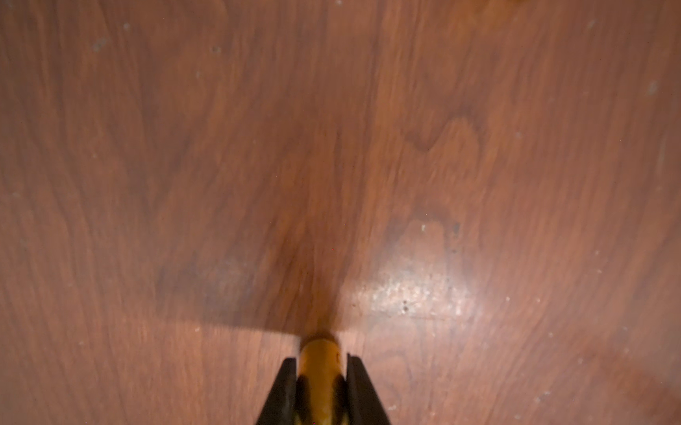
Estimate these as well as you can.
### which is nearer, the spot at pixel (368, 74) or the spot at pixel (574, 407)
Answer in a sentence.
Pretty sure it's the spot at pixel (368, 74).

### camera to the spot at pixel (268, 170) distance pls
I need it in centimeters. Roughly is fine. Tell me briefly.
About 9 cm.

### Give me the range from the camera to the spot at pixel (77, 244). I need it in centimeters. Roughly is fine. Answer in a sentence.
I'd say 9 cm.

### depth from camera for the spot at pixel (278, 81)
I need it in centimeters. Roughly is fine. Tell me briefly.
Estimated at 8 cm.

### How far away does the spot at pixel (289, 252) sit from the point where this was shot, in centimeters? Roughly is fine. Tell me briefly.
Somewhere near 10 cm.

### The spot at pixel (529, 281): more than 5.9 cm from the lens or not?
Yes.

